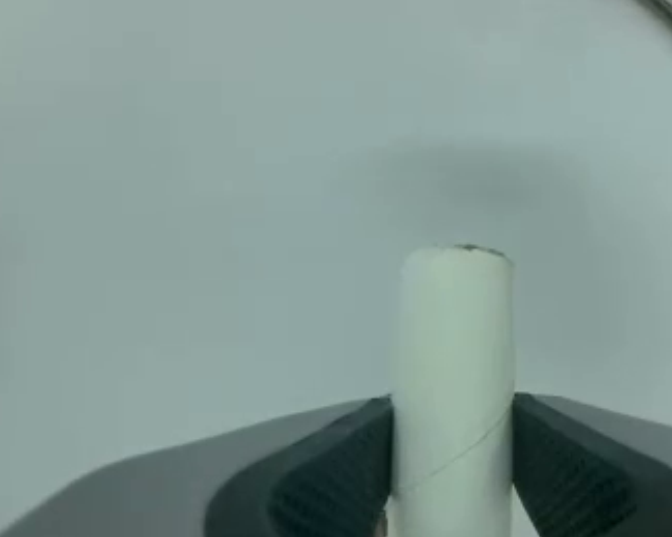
### Distance of the point at (420, 52) from the lens?
377 millimeters.

### What is the distance between the camera and the point at (407, 137)?
344 millimeters.

### The point at (577, 119) to the point at (420, 52), how far?
328 millimeters.

### What's the z-distance of the point at (337, 44) from the camera?
357 millimeters.

### From where this photo was taken, how far away is the point at (305, 150)?
323 millimeters.

